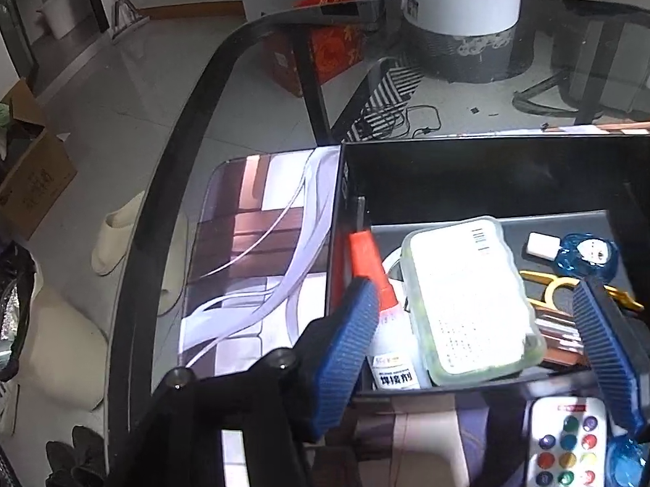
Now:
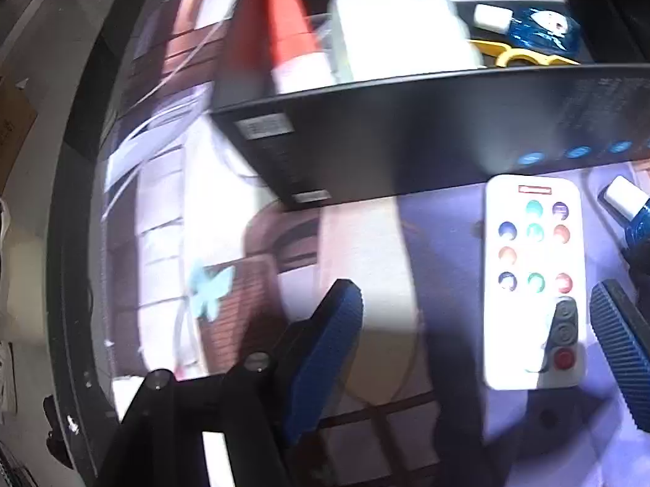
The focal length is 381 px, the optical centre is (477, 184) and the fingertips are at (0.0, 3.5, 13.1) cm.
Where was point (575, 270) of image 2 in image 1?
[597, 467]
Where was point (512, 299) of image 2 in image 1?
out of view
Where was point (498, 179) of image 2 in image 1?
[542, 401]
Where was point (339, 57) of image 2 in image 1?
[416, 304]
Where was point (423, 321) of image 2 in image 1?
out of view
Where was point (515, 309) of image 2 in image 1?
out of view
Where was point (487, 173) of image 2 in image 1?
[533, 396]
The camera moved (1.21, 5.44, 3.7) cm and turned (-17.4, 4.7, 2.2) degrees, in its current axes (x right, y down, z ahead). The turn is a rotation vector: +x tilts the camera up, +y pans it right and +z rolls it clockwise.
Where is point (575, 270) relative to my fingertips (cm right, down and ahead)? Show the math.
Match in image 1: (597, 467)
Lens distortion: too large to triangulate
Depth ≈ 14.6 cm
Right of the camera ≈ 3.9 cm
Down from the camera ≈ 3.5 cm
Offset = (right, down, depth) - fingertips = (3.9, 3.5, 14.6) - (0.0, 3.5, 13.1) = (3.9, 0.0, 1.5) cm
Between the fingers? maybe
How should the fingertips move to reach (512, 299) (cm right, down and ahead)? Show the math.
Match in image 1: out of view, so can't triangulate
Depth ≈ 13.8 cm
Right of the camera = (x - centre x) × depth / focal length = (512 - 477) × 13.8 / 381 = 1.3 cm
Down from the camera = (y - centre y) × depth / focal length = (299 - 184) × 13.8 / 381 = 4.2 cm
Offset = (right, down, depth) - fingertips = (1.3, 4.2, 13.8) - (0.0, 3.5, 13.1) = (1.3, 0.7, 0.7) cm
Between the fingers? maybe
